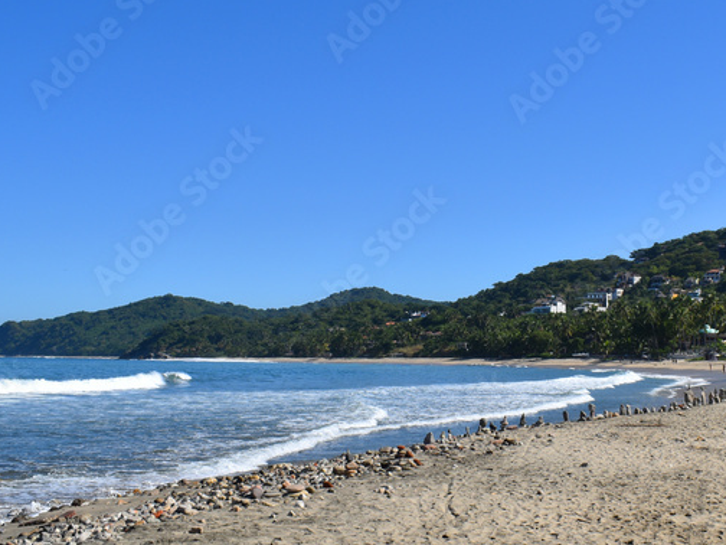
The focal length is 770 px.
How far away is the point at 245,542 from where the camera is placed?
8692mm

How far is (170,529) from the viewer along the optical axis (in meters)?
9.68

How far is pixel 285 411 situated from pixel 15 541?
21457 mm

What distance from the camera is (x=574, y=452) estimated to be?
14627mm

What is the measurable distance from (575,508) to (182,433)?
53.9 ft

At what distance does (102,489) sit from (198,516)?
14.8ft

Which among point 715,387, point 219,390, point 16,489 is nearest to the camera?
point 16,489

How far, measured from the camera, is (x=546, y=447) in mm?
15564

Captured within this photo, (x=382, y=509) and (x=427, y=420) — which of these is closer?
(x=382, y=509)

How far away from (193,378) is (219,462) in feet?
178

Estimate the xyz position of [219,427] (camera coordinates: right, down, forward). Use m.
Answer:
(-4.31, 4.86, 25.19)

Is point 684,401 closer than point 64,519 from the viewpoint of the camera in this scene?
No

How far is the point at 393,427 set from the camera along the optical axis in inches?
947

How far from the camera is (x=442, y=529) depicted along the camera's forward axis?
8.67 metres

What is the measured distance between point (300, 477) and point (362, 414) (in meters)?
15.5

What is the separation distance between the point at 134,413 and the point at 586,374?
5103 centimetres

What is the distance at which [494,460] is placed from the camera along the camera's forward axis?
1418cm

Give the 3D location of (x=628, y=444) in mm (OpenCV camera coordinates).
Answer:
(5505, 3589, 15270)

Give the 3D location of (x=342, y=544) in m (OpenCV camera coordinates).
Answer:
(-0.18, 2.89, 8.34)

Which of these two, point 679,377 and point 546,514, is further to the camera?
point 679,377

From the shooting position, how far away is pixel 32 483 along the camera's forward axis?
1500 centimetres

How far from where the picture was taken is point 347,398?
126ft

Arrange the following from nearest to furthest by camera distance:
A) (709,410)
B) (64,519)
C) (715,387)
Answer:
(64,519), (709,410), (715,387)
